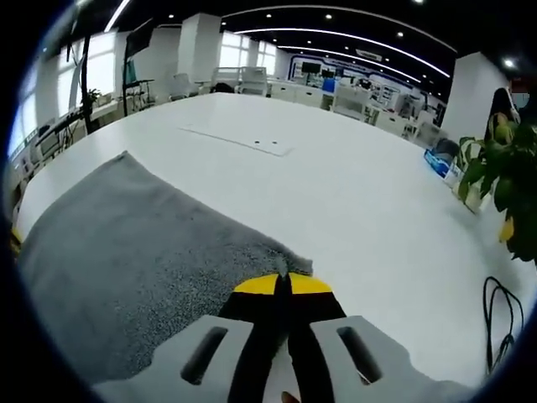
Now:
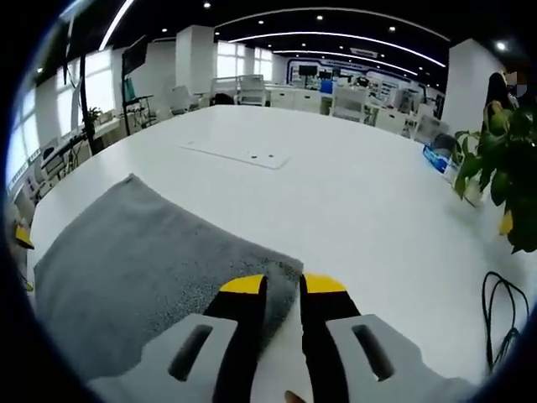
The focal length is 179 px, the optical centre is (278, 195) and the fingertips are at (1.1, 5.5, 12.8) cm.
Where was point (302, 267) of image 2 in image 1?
[310, 265]
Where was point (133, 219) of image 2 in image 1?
[124, 199]
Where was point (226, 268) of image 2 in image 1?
[229, 260]
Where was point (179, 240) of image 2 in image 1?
[173, 223]
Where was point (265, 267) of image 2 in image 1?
[272, 261]
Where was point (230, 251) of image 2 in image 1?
[231, 240]
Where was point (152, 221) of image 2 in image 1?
[144, 201]
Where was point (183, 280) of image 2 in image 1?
[173, 271]
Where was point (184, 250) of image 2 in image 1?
[178, 235]
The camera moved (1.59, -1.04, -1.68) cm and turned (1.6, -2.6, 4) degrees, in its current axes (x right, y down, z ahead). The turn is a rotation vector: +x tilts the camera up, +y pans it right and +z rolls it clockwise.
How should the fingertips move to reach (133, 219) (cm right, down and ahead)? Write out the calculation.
Match in image 1: (124, 199)
Lens distortion: too large to triangulate
Depth: about 18.8 cm
Right of the camera: about -20.4 cm
Down from the camera: about 3.4 cm
Offset = (right, down, depth) - fingertips = (-20.4, 3.4, 18.8) - (1.1, 5.5, 12.8) = (-21.5, -2.1, 6.0) cm
Between the fingers? no
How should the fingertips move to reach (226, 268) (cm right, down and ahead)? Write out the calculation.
Match in image 1: (229, 260)
Lens distortion: too large to triangulate
Depth: about 15.3 cm
Right of the camera: about -4.9 cm
Down from the camera: about 6.8 cm
Offset = (right, down, depth) - fingertips = (-4.9, 6.8, 15.3) - (1.1, 5.5, 12.8) = (-6.0, 1.3, 2.5) cm
Between the fingers? no
